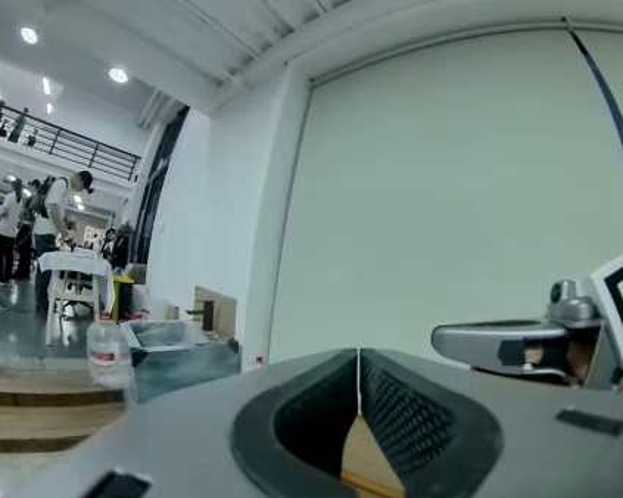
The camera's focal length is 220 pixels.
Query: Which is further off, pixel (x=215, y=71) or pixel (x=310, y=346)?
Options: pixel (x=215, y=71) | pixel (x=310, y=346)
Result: pixel (x=215, y=71)
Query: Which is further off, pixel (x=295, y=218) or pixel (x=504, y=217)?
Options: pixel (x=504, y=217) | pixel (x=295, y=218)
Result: pixel (x=295, y=218)
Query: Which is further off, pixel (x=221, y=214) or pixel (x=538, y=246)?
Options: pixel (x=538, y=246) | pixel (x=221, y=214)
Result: pixel (x=221, y=214)
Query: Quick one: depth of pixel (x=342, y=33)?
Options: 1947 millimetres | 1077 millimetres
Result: 1077 millimetres
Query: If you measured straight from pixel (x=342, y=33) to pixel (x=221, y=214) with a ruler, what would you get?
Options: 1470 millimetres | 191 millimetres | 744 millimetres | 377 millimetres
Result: 1470 millimetres
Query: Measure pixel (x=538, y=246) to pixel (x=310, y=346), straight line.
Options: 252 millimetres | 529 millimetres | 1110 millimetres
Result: 1110 millimetres
